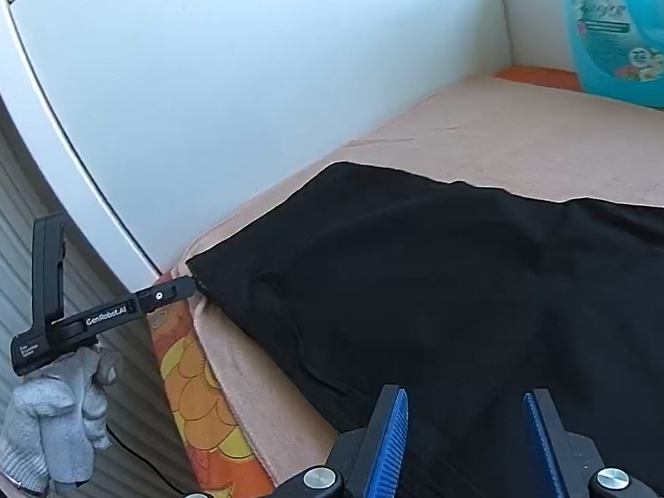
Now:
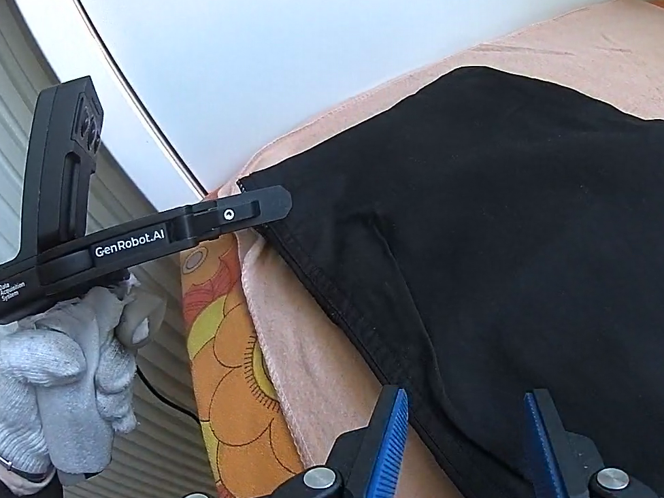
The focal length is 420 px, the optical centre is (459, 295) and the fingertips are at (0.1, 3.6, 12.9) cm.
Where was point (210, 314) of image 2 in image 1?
[174, 351]
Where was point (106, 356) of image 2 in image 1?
[89, 394]
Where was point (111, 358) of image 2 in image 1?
[92, 395]
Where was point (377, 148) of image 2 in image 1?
[274, 230]
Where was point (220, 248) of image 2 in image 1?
[176, 309]
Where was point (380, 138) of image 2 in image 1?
[276, 223]
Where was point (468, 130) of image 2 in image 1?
[329, 212]
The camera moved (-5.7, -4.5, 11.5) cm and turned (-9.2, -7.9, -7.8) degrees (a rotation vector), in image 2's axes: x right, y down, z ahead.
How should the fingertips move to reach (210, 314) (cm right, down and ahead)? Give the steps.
Match in image 1: (174, 351)
Lens distortion: noticeable, but triangulation still works here
With the camera's turn undone = (174, 351) rotated by (9.2, 7.9, 7.8) degrees = (252, 249)
Shift in y = 249 − 314 = -65 px
Pixels from centre = 249 − 295 = -46 px
Depth = (focal length × move down − pixels from centre × move ahead) ÷ shift = (420 × (-4.5) − (-46) × 11.5) ÷ (-65) = (-1890 − (-529)) ÷ (-65) = -1361 ÷ (-65) = 20.9 cm
Right of the camera ≈ -14.2 cm
Down from the camera ≈ 1.1 cm
From the fingertips = (right, down, depth) − fingertips = (-14.2, 1.1, 20.9) − (0.1, 3.6, 12.9) = (-14.3, -2.5, 8.0) cm
Would closing now pinch that exact spot? no
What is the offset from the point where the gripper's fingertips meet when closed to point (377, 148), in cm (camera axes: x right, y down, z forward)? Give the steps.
Match in image 1: (274, 230)
Lens distortion: too large to triangulate
Depth ≈ 24.9 cm
Right of the camera ≈ -5.2 cm
Down from the camera ≈ -9.2 cm
From the fingertips = (right, down, depth) − fingertips = (-5.2, -9.2, 24.9) − (0.1, 3.6, 12.9) = (-5.3, -12.8, 12.0) cm
Would closing now pinch that exact spot? no
